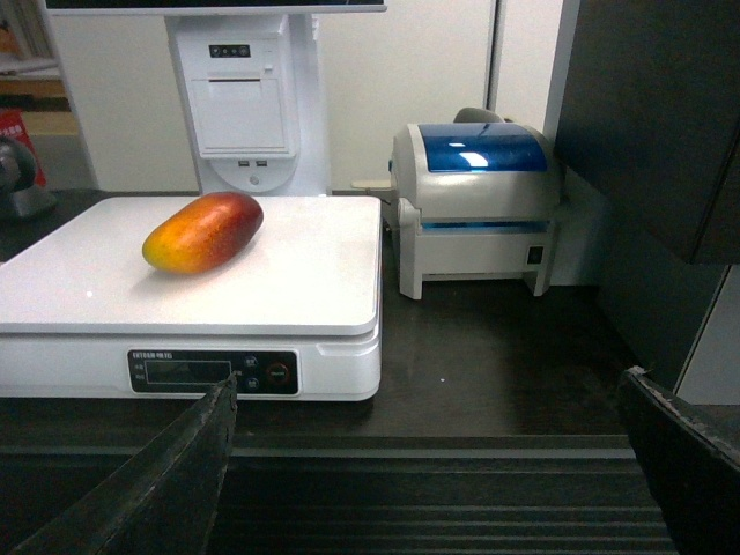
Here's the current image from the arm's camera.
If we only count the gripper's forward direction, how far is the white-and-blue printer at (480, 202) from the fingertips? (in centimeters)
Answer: 38.8 cm
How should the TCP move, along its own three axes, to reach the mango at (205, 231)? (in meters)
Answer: Left 0.158 m, down 0.086 m, forward 0.285 m
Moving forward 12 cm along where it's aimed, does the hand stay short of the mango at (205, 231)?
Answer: Yes
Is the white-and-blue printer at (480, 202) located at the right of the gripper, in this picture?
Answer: Yes
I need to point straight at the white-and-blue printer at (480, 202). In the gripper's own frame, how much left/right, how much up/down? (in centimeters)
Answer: Right 9.3 cm, down 9.6 cm
